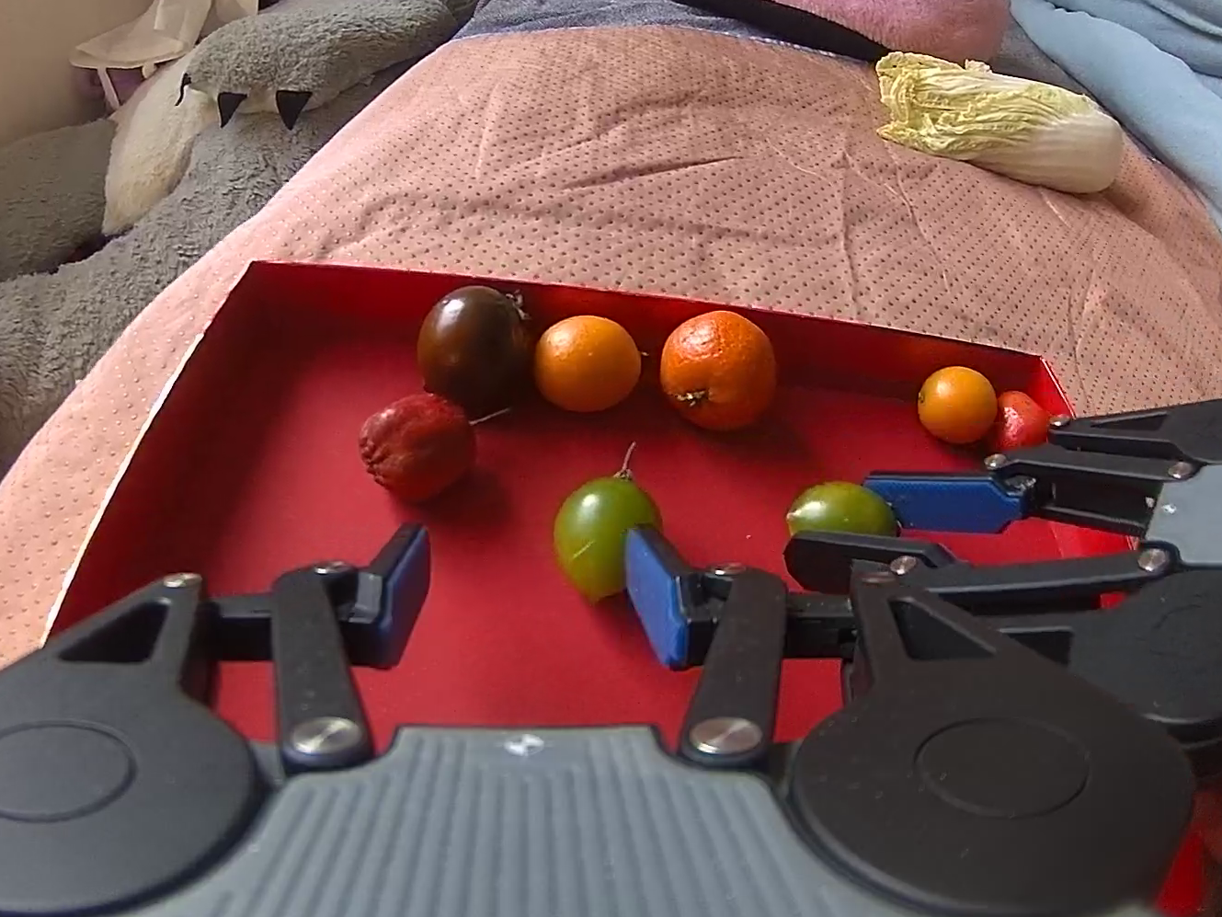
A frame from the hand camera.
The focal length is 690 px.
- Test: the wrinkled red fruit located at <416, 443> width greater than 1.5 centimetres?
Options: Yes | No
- Yes
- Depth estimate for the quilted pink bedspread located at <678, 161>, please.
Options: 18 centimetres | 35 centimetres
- 35 centimetres
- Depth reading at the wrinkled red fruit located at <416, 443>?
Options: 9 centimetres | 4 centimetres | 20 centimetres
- 20 centimetres
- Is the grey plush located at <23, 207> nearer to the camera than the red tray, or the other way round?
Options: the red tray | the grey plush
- the red tray
